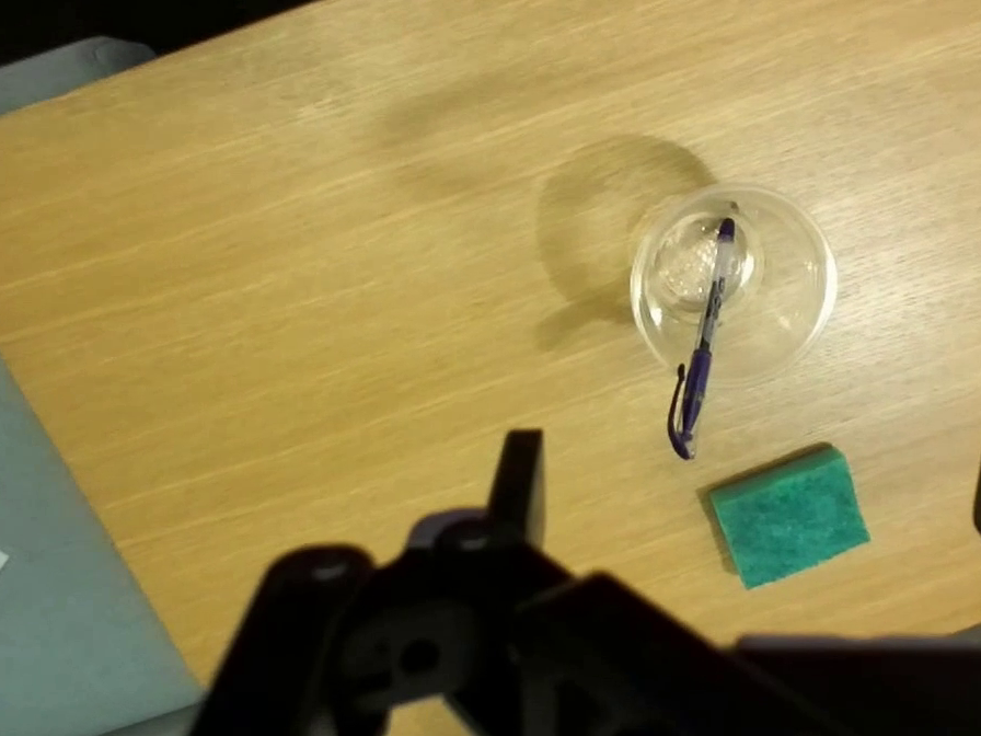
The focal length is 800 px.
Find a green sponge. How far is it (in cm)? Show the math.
Pixel: (792, 525)
Edges: (723, 543), (854, 489)
Apparent size = √((854 − 723)² + (543 − 489)²) = 142 px
Real size ≈ 8.3 cm
Depth = focal length × real size / apparent size = 800 × 8.3 / 142 = 46.8 cm
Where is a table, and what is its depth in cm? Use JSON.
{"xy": [338, 303], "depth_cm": 41.9}
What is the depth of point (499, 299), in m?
0.427
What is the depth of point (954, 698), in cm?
8.7
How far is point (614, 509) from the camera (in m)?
0.475
